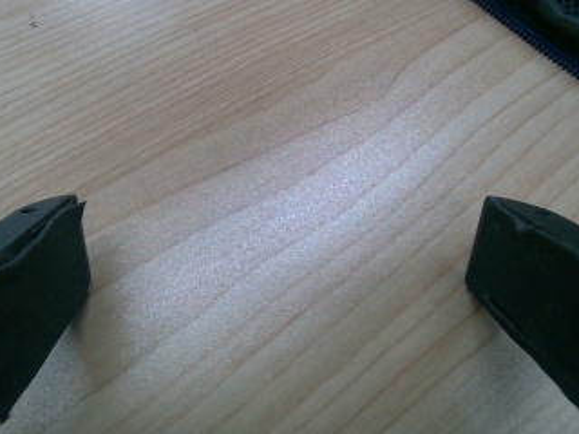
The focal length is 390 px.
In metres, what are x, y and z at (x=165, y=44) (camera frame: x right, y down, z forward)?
(-0.040, -0.056, 0.123)

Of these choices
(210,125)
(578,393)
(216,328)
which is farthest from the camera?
(210,125)

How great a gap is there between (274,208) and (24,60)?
9.4 cm

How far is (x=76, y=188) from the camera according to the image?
0.332ft

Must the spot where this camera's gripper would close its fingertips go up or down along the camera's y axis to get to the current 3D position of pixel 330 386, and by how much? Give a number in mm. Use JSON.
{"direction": "down", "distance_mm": 32}

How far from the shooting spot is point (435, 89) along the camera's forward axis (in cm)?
12.6

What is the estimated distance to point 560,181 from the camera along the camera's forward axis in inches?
4.59

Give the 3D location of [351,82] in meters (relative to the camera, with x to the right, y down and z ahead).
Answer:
(0.019, -0.042, 0.124)

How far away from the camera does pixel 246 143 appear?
11.2cm

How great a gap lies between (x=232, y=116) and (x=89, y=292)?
0.06 meters

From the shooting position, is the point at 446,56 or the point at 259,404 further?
the point at 446,56

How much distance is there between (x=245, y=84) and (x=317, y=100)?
0.02 meters

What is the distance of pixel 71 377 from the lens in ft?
0.27

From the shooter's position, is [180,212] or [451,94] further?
[451,94]

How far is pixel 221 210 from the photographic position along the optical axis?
10.3 cm

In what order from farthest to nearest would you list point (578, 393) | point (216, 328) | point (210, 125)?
point (210, 125)
point (216, 328)
point (578, 393)

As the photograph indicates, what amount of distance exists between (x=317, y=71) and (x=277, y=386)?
9.2 cm

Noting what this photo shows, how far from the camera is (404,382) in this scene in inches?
3.58

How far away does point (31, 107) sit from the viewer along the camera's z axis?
110 millimetres

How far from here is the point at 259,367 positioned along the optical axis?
0.09 metres

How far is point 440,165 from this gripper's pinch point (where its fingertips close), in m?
0.05

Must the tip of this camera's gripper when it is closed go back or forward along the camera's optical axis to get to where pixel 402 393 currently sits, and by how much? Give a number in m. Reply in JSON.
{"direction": "back", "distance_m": 0.023}

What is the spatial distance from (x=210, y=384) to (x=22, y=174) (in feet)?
0.25

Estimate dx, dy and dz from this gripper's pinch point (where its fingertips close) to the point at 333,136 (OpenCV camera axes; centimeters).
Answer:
(1.3, -3.0, 0.2)

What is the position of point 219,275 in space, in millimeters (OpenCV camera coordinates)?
(-17, 15, 96)

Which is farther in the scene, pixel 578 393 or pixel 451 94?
pixel 451 94

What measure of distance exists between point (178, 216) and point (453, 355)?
0.07m
